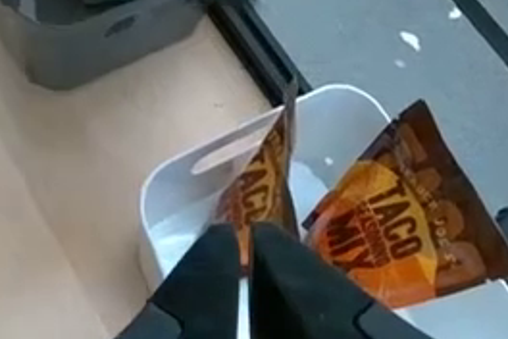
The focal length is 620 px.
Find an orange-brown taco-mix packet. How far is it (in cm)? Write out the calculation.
Position in the image: (401, 226)
Opposite edges: (359, 160), (437, 295)
Size in the image = sqrt((437 - 359)^2 + (295 - 160)^2) = 156 px
Actual size ≈ 7.2 cm
Distance from the camera = focal length * actual size / size in the image = 620 * 7.2 / 156 = 28.6 cm
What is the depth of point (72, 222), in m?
0.345
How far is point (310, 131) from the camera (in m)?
0.343
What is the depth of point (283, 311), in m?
0.078
